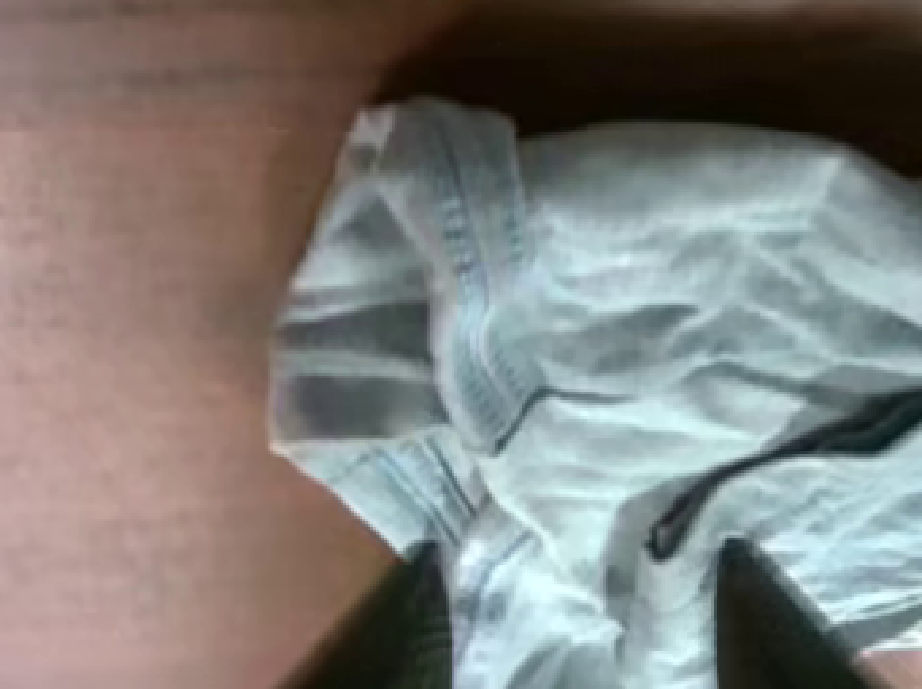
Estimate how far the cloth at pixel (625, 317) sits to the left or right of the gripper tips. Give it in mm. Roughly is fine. right by 6
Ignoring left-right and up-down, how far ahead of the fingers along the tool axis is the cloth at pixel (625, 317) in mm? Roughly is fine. 49
